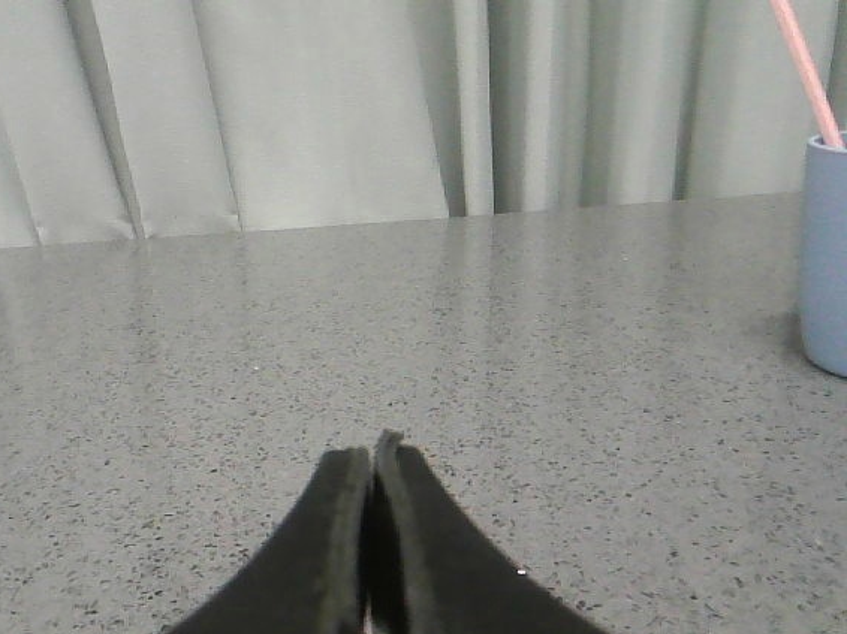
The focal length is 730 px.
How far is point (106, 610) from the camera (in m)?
0.230
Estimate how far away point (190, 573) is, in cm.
24.4
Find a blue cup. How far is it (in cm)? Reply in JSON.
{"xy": [825, 171], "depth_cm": 32.0}
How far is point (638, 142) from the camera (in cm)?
68.7
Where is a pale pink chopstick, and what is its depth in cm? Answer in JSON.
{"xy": [795, 41], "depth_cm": 34.5}
